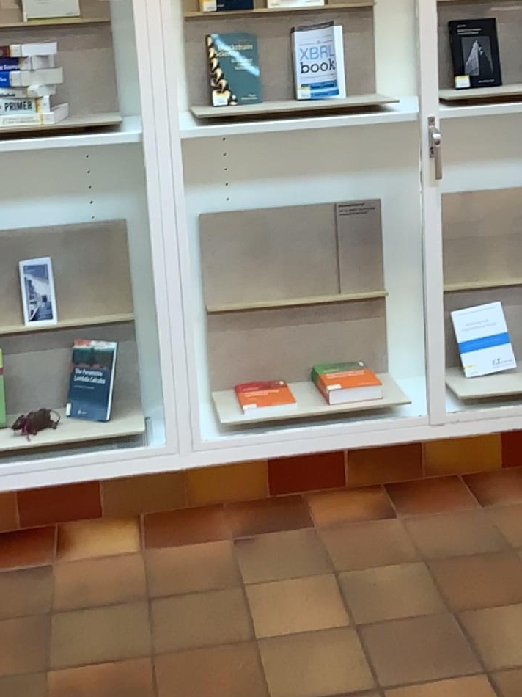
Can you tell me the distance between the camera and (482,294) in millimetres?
3925

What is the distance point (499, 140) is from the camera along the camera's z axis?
3809 millimetres

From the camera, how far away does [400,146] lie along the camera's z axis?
3796mm

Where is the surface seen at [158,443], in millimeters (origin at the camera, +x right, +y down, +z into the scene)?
(-311, 285, 3645)

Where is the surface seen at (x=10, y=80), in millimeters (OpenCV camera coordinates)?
(-758, -805, 3477)

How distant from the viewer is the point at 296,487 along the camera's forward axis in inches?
144

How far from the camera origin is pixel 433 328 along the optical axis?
3837mm

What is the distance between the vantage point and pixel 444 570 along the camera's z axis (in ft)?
10.4

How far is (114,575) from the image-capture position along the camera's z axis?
327 centimetres

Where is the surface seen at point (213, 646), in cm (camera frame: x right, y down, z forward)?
(-11, 71, 293)

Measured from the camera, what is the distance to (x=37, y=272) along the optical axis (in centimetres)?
372

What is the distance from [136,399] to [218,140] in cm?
86

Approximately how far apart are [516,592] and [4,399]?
1.69m

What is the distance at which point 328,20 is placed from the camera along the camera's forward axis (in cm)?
358
